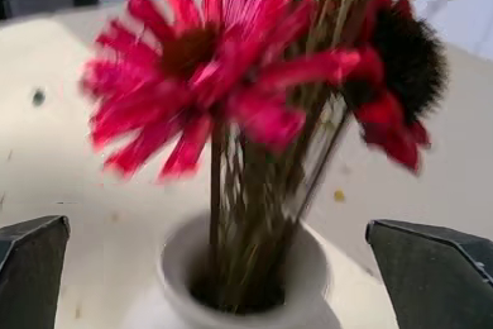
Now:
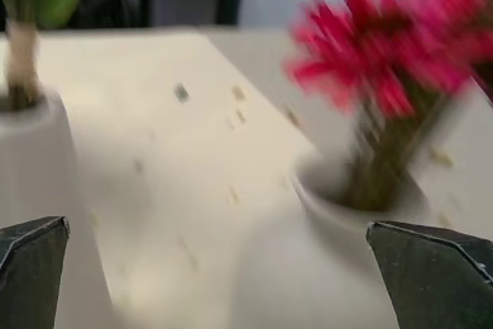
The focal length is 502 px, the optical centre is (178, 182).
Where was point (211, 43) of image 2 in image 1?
[69, 31]
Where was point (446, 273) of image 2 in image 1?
on the gripper
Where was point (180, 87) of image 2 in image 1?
[36, 91]
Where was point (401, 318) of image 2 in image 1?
on the gripper
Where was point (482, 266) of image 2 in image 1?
on the gripper
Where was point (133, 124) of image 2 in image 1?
out of view
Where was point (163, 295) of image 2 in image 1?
out of view
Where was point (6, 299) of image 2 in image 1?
on the gripper
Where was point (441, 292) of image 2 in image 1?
on the gripper
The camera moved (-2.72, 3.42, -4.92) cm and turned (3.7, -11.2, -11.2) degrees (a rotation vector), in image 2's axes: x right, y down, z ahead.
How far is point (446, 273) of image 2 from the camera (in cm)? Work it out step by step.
Match in image 1: it moves with the camera, so can't triangulate
Estimated depth ≈ 7.9 cm
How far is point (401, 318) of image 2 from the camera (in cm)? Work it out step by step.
Match in image 1: it moves with the camera, so can't triangulate
Estimated depth ≈ 9.4 cm
